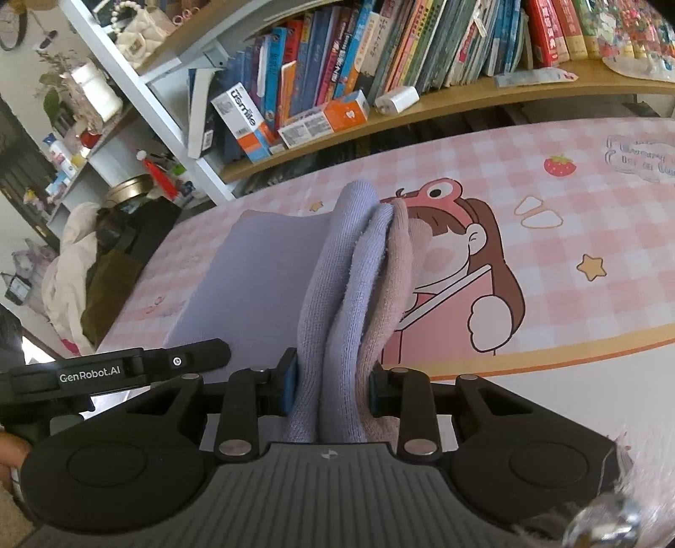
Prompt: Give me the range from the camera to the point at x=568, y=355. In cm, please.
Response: 15.3 centimetres from the camera.

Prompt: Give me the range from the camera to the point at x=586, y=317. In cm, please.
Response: 15.9 centimetres from the camera.

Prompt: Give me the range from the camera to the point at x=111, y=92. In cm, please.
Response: 43.9 centimetres from the camera.

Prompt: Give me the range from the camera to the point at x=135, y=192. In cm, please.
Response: 69.7 centimetres from the camera.

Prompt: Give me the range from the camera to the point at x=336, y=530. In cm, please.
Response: 3.7 centimetres from the camera.

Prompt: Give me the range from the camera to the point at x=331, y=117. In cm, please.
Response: 43.9 centimetres from the camera.

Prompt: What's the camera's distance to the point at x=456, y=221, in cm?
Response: It's 27.5 centimetres away.

